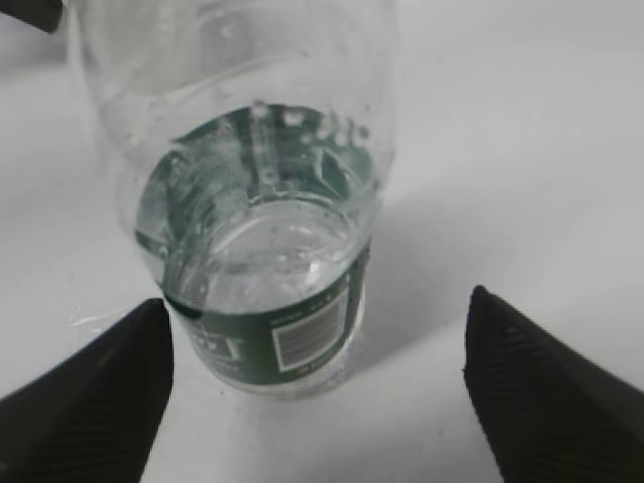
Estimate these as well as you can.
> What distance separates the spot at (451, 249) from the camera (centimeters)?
It's roughly 21.1 cm from the lens.
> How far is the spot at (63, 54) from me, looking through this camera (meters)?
Estimated at 0.288 m.
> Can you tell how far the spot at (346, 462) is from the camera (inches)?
Roughly 6.4 in.
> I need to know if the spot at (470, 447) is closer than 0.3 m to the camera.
Yes.
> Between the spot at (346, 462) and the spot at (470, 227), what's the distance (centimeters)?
The distance is about 10.9 cm.
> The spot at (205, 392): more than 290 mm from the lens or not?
No.
